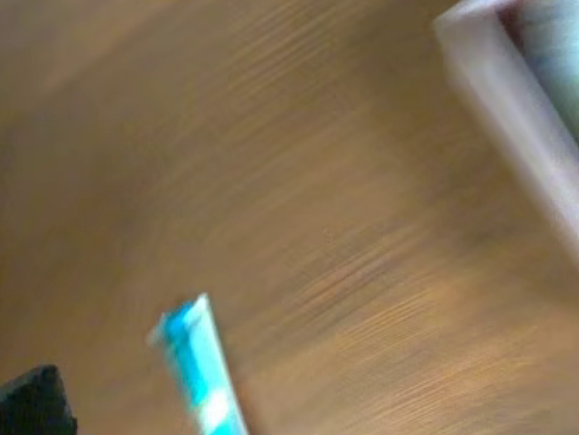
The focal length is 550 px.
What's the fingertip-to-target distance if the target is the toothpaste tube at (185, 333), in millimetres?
312
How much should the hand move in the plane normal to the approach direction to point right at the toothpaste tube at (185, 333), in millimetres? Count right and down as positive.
(-106, 180)
